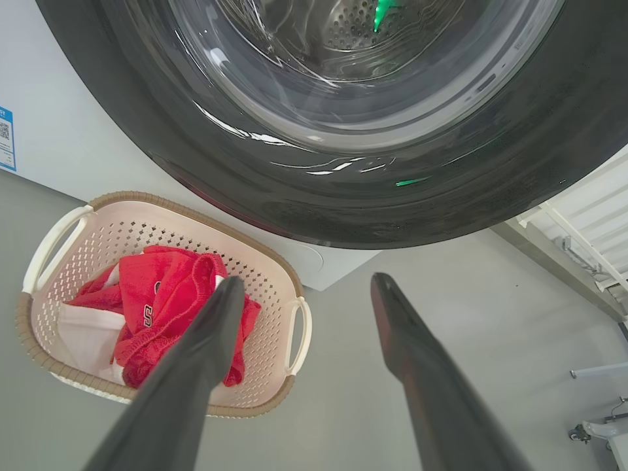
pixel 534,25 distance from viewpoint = 11 inches
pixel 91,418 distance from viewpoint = 14 inches
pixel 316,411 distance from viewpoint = 22 inches
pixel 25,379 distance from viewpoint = 13 inches
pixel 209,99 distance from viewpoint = 13 inches
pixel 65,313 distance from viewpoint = 14 inches
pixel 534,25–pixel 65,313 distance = 22 inches
